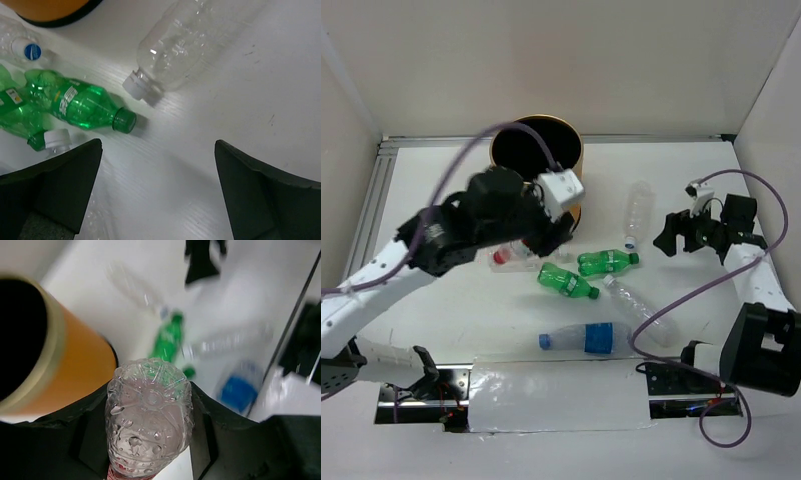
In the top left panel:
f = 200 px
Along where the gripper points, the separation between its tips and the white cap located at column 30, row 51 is 17.0cm.
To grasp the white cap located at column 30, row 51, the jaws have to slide left.
